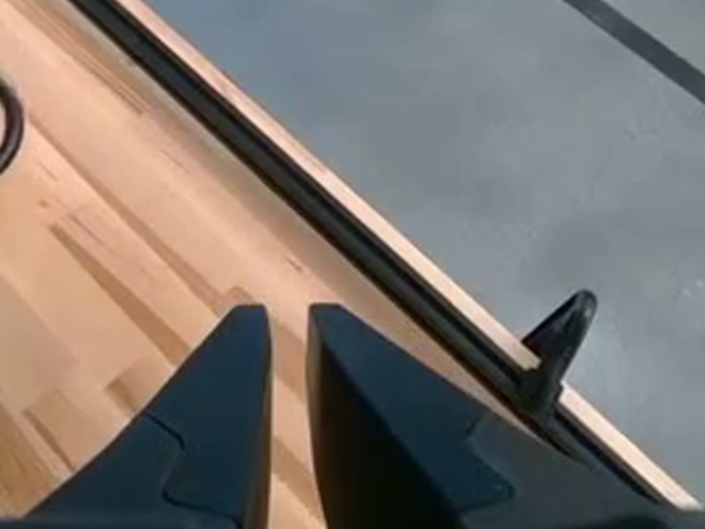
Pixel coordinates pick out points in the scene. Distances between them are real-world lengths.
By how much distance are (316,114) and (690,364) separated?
82.1 centimetres

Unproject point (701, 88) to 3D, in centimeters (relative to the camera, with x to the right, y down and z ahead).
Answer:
(74.1, -38.6, 195.6)

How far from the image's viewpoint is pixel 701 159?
6.106ft

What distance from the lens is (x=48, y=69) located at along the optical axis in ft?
2.070

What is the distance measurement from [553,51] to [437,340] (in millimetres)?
1472

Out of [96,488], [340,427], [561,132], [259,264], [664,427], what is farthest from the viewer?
[561,132]

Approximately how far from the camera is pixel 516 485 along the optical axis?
0.067 m

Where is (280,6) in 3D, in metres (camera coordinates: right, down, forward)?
(-0.160, -0.568, 1.846)

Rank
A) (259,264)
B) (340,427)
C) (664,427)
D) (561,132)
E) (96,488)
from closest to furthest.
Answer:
(96,488) → (340,427) → (259,264) → (664,427) → (561,132)

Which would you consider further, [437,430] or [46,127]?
[46,127]

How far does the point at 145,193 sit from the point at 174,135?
0.055 meters

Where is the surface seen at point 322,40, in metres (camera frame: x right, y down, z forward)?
(-0.068, -0.482, 1.824)

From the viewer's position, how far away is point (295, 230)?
61.7cm

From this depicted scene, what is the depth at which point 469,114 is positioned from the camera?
1.805 m

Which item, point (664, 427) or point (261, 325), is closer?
point (261, 325)

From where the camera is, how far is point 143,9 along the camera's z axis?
667 millimetres

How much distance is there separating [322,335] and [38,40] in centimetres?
62.3

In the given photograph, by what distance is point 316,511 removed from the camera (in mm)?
538

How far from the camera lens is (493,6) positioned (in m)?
1.957

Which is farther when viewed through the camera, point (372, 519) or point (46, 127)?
point (46, 127)

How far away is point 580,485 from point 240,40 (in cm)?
180.3

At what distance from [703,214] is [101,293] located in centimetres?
150.3

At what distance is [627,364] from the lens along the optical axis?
161.3cm
